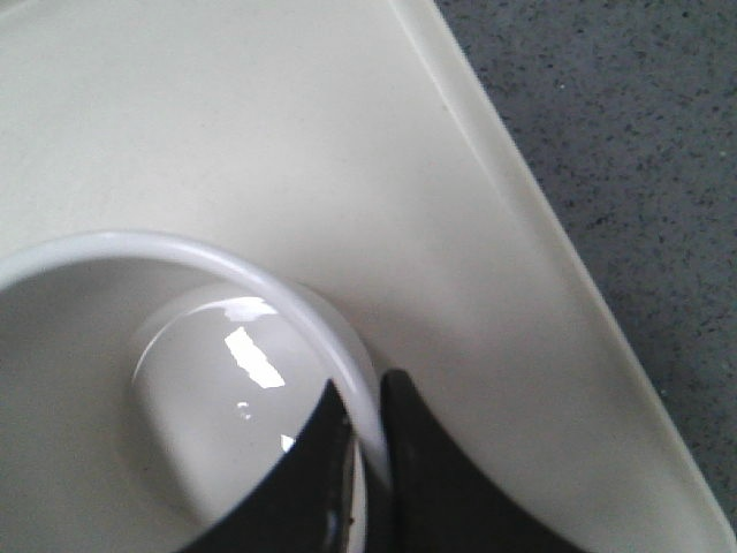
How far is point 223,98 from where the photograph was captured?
0.19 metres

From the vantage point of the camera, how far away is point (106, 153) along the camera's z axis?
18.9cm

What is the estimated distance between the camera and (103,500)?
6.14 inches

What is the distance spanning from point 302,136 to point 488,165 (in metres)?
0.07

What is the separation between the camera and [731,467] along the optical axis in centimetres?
20.4

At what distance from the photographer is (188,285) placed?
16.4cm

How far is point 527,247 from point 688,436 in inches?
3.50

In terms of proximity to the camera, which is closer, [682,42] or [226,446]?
[226,446]

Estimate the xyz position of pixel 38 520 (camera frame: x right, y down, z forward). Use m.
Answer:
(-0.075, 0.059, 0.132)

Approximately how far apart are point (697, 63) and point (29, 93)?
0.765 ft

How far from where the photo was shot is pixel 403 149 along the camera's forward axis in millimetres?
196

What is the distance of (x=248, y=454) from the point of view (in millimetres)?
186

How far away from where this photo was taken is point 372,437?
9.5 cm

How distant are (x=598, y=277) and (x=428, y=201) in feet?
0.22

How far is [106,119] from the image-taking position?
189 millimetres

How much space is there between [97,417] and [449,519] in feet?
0.42

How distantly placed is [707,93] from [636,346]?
9.6 cm

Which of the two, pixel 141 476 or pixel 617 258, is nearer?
pixel 141 476

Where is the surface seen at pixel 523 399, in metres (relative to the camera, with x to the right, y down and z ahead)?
(0.054, 0.047, 0.196)

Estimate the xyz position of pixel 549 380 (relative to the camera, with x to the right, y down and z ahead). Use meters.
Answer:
(0.064, 0.041, 0.197)
